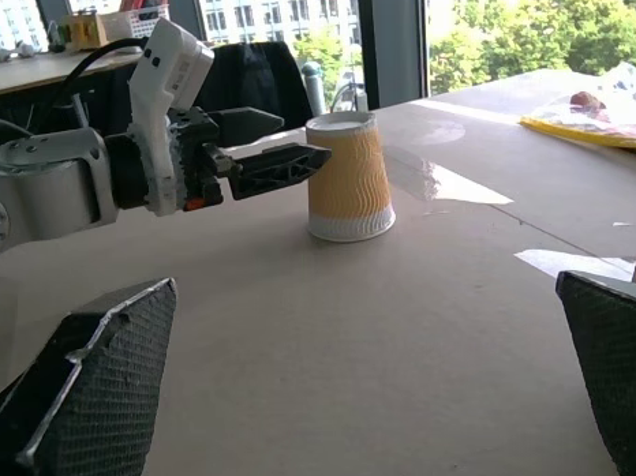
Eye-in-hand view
### Say which is more distant from the camera: point [82, 288] or point [502, 108].
Point [502, 108].

### is point [0, 371] closer than 50 centimetres to the camera
True or false?
True.

### Tell me whether point [617, 318] is closer to the camera than point [139, 123]. True or false?
True.

